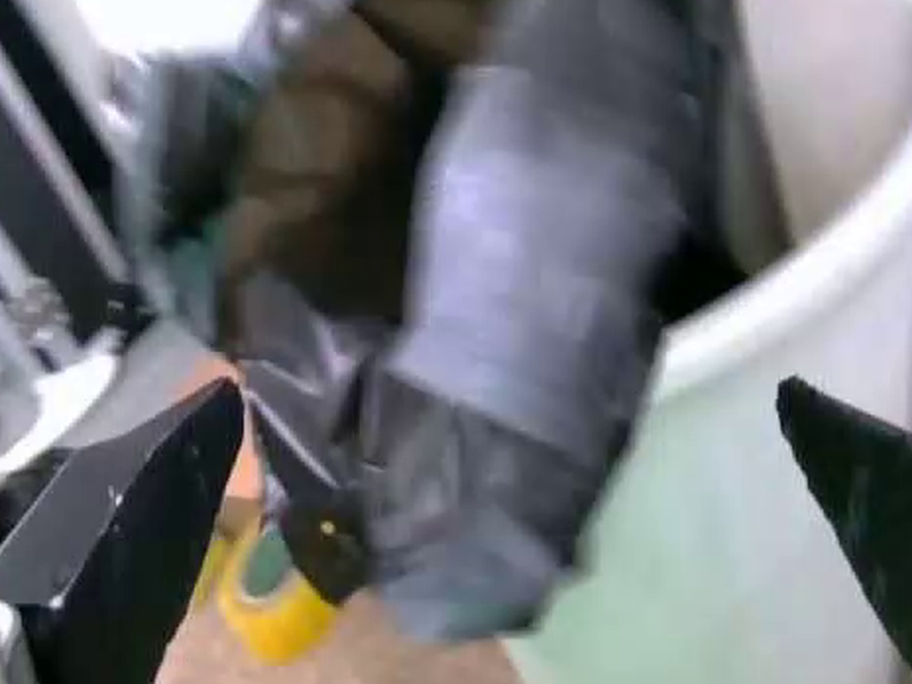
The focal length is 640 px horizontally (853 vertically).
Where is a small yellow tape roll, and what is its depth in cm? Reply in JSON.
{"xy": [274, 610], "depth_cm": 54.9}
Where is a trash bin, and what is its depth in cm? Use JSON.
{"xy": [710, 673], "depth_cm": 24.9}
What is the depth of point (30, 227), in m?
1.112
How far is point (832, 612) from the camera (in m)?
0.253
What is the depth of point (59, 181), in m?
1.154
